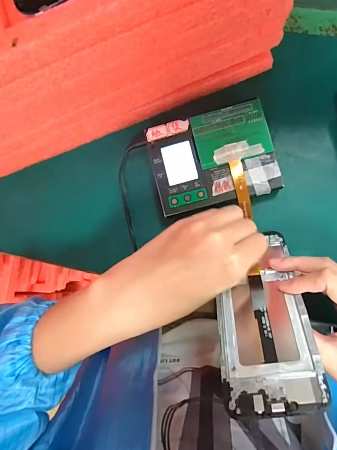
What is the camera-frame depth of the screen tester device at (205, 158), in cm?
31.8
